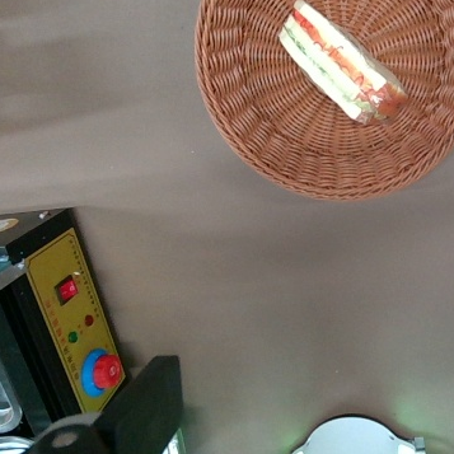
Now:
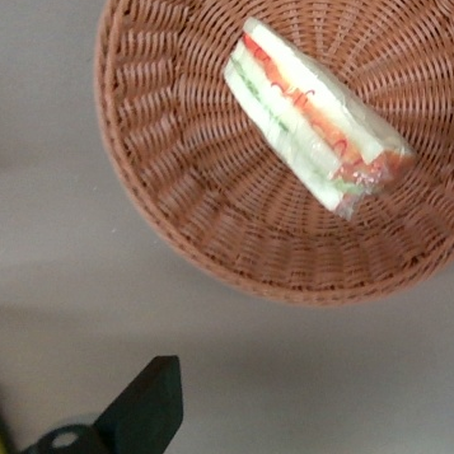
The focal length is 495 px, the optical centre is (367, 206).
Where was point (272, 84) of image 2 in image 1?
[314, 43]
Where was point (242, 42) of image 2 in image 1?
[292, 16]
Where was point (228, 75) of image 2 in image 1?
[282, 38]
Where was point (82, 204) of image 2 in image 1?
[171, 132]
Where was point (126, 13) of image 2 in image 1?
out of view
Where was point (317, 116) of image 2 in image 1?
[344, 62]
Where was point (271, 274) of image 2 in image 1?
[307, 178]
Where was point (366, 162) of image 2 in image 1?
[376, 90]
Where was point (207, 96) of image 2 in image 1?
[265, 53]
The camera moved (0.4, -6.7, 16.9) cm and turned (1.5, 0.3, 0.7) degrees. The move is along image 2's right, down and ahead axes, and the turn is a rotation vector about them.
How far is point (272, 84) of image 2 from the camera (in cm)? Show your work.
Same point in image 1: (314, 43)
Lens distortion: small
Without the rotation = (314, 43) rotated by (-1.5, -0.3, -0.7) degrees = (310, 58)
Shift in x = 310 - 272 = 38 px
Pixels from centre = 310 - 367 = -57 px
Depth = (focal length * move right - pixels from centre * move ahead) / shift = (495 * 0.4 - (-57) * 16.9) / 38 = (198 - (-963.3)) / 38 = 1161.3 / 38 = 30.6 cm
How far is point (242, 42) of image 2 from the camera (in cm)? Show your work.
Same point in image 1: (292, 16)
Lens distortion: small
Without the rotation = (292, 16) rotated by (-1.5, -0.3, -0.7) degrees = (288, 32)
Shift in x = 288 - 242 = 46 px
Pixels from centre = 288 - 367 = -79 px
Depth = (focal length * move right - pixels from centre * move ahead) / shift = (495 * 0.4 - (-79) * 16.9) / 46 = (198 - (-1335.1)) / 46 = 1533.1 / 46 = 33.3 cm
